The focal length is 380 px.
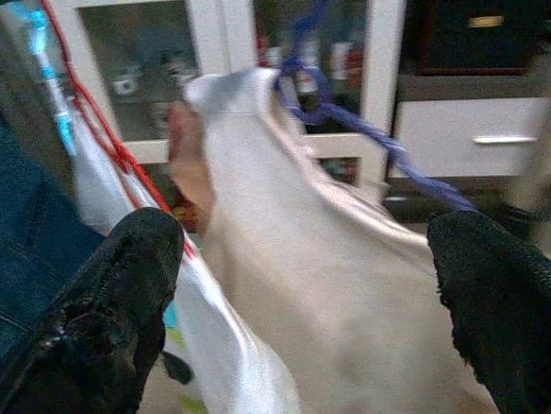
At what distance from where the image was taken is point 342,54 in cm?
80.0

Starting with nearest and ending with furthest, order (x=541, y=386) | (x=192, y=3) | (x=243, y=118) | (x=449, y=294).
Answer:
(x=541, y=386) → (x=449, y=294) → (x=243, y=118) → (x=192, y=3)

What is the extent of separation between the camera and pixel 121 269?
0.072 m

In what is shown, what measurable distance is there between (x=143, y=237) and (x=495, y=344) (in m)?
0.073

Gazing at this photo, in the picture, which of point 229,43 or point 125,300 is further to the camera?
point 229,43

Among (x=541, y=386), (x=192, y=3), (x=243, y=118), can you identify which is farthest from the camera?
(x=192, y=3)

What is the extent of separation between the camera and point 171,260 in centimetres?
9.2

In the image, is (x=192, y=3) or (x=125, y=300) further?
(x=192, y=3)

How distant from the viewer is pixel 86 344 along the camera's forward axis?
61 millimetres

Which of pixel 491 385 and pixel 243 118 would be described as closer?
pixel 491 385

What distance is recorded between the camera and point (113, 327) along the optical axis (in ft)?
0.212

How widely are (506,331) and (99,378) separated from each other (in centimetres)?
7.2

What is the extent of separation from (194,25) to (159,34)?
0.086m

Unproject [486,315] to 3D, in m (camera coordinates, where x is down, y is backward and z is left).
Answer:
(0.022, -0.076, -0.042)

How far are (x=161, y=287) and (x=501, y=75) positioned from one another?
0.969 m

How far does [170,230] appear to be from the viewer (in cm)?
9.3

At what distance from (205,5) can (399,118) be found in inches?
18.94

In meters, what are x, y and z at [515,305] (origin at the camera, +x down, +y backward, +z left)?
(0.018, -0.068, -0.043)

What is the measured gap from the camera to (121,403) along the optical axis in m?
0.067

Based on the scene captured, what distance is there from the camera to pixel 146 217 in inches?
3.54

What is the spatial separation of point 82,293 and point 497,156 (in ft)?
3.241

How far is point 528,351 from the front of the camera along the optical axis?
65mm

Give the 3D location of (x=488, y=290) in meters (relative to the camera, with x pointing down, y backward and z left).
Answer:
(0.017, -0.076, -0.042)
